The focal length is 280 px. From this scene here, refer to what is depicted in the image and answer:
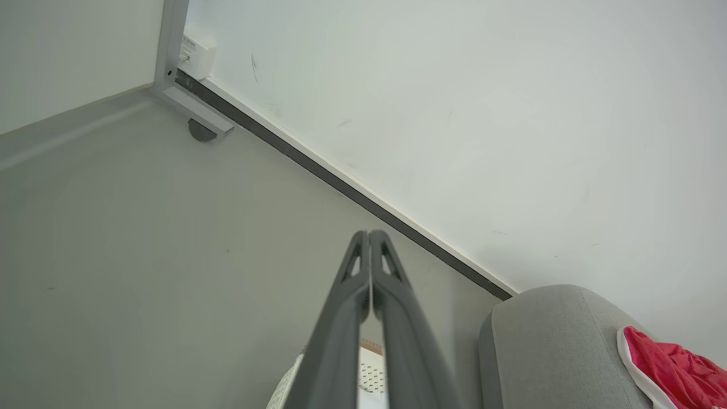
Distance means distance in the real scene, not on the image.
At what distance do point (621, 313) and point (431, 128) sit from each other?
23.47 inches

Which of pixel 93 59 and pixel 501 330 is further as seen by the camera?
pixel 501 330

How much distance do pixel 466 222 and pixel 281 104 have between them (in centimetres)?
62.1

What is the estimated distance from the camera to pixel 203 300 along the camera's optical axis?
1.528 feet

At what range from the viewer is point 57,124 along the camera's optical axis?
0.474 metres

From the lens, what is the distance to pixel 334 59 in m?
0.638

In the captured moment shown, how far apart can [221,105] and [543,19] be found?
2.550 feet

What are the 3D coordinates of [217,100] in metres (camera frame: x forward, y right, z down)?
(0.740, -0.396, -0.315)

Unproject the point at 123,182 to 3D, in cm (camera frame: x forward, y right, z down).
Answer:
(50.8, -45.4, -6.5)

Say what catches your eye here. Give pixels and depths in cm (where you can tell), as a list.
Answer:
- sofa (551, 341): 54.7 cm
- jersey (676, 369)

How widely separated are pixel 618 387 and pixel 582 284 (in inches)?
20.98

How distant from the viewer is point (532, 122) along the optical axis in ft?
2.074

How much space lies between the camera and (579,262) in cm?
83.1

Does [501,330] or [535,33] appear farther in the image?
[501,330]

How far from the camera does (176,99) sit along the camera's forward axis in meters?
0.609

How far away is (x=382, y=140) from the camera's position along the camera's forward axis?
28.84 inches

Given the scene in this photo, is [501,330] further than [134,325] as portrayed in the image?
Yes

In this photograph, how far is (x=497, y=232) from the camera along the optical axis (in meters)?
0.830
